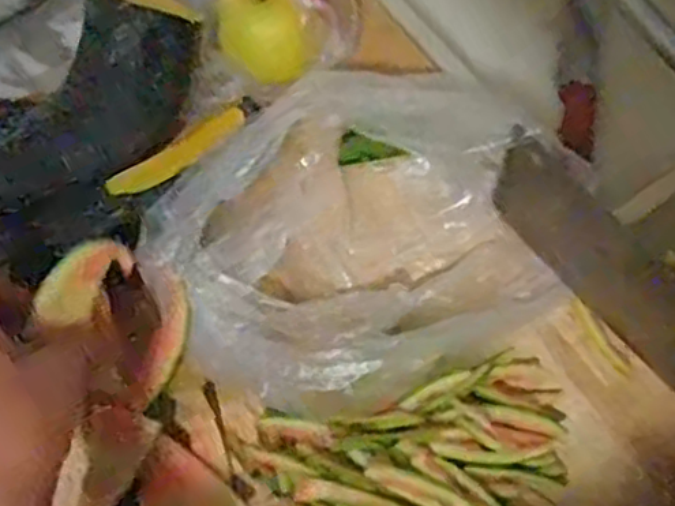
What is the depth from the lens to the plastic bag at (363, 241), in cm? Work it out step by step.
Opposite edges: (138, 259), (542, 262)
Real size parallel to the image plane ~ 23.7 cm
Size in pixels = sqrt((542 - 138)**2 + (262 - 259)**2) = 404 px
Focal length ~ 850 px
Distance from the camera = focal length * real size / size in pixels = 850 * 23.7 / 404 = 49.9 cm
